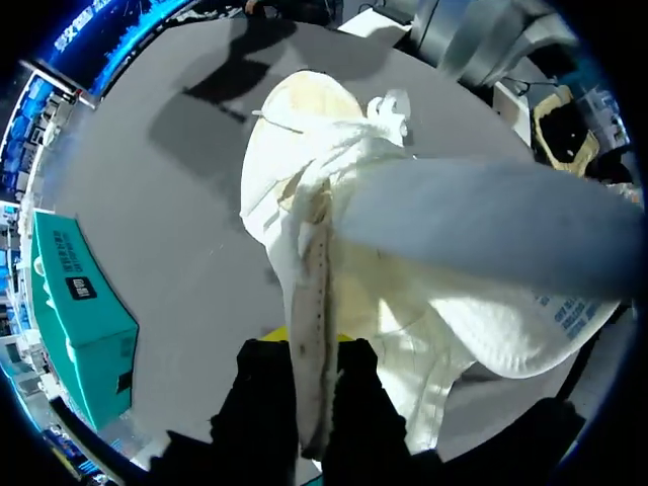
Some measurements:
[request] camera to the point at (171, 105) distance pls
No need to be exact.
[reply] 0.25 m
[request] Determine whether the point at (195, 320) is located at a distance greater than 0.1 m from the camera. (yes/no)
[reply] yes
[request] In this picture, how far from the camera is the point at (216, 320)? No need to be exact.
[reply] 0.23 m
